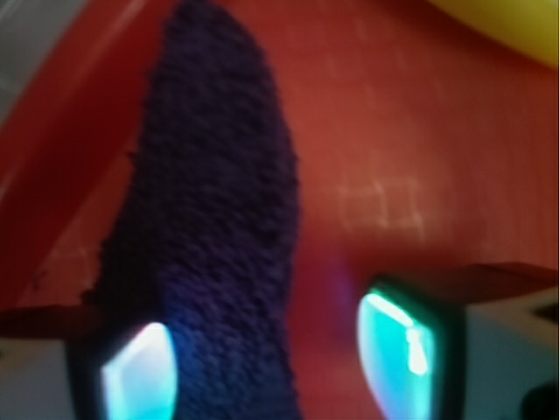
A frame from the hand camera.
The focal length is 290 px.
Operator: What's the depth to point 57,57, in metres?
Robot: 0.055 metres.
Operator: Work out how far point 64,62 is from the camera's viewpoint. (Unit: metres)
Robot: 0.055 metres.
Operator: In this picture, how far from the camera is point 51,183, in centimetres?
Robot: 6.2 centimetres.
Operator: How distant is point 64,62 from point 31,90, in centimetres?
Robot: 0.9 centimetres.
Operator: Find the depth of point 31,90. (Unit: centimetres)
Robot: 5.5 centimetres.
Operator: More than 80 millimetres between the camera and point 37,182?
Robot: Nope.
